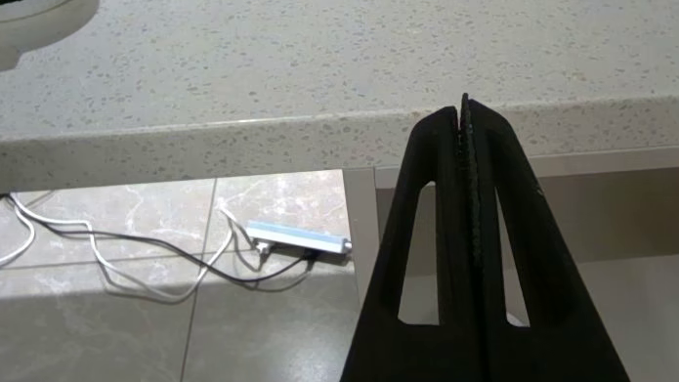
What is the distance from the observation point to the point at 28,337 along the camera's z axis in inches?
50.90

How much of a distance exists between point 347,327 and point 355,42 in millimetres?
951

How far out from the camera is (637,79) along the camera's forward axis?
0.325 metres

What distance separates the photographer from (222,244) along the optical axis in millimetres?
1409

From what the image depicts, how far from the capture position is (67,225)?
1474mm

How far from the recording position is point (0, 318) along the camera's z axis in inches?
52.04

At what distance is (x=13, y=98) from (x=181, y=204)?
1.170 meters

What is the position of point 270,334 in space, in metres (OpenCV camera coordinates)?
(-0.127, 0.274, 1.257)

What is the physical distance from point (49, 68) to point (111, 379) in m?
0.997

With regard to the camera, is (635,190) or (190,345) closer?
(635,190)

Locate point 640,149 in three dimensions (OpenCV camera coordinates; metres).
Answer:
(0.167, -0.022, 0.336)

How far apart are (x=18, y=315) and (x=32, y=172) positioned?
1.117 m

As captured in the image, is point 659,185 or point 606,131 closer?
point 606,131

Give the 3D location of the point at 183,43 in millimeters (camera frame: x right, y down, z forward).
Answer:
(-86, -83, 364)

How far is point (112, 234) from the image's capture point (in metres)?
1.449

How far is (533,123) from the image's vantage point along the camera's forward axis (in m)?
0.323

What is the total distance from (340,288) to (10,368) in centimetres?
61.8

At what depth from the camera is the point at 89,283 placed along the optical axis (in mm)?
1368

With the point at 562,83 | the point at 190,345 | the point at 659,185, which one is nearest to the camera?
the point at 562,83

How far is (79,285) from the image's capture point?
1365 millimetres

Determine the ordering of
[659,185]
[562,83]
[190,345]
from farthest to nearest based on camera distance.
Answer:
[190,345]
[659,185]
[562,83]

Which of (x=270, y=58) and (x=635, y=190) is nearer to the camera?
(x=270, y=58)

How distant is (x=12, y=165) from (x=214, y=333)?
3.210 feet
